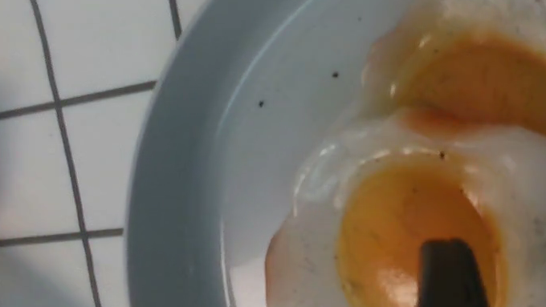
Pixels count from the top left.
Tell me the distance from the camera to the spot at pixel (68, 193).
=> around 22.4 cm
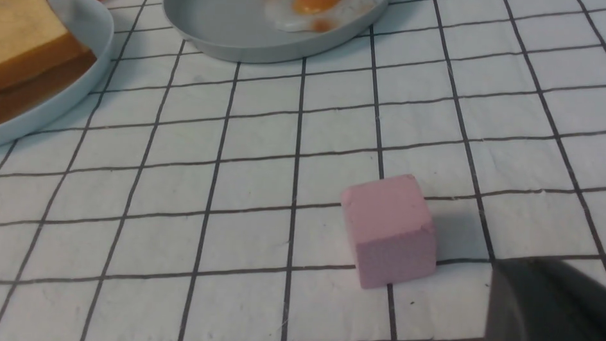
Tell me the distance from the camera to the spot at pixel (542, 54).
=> around 37.2 cm
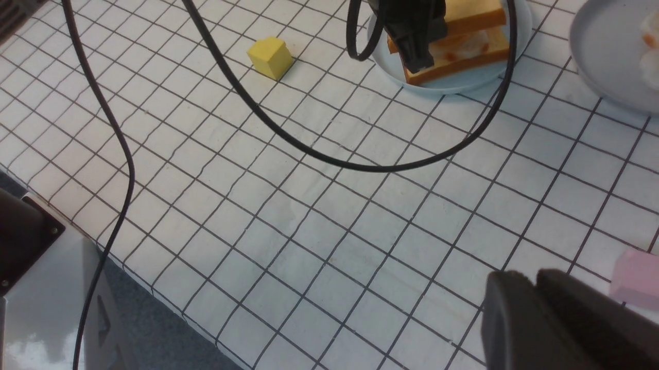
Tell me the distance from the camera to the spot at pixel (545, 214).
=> around 44.3 cm
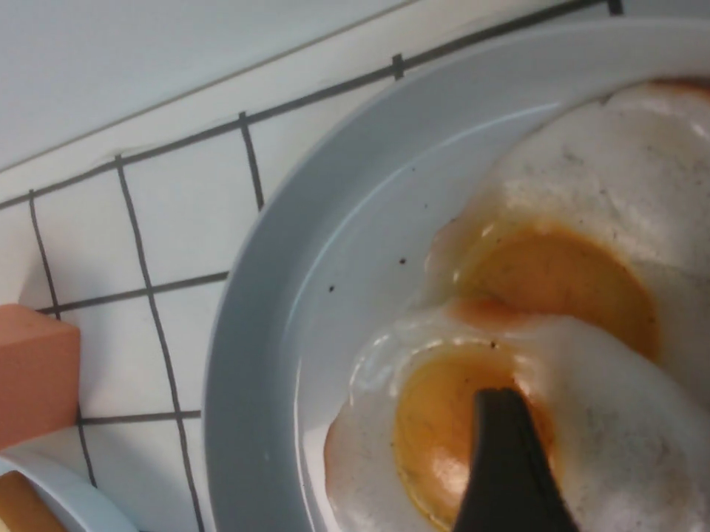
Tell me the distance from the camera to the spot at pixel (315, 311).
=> around 17.6 cm
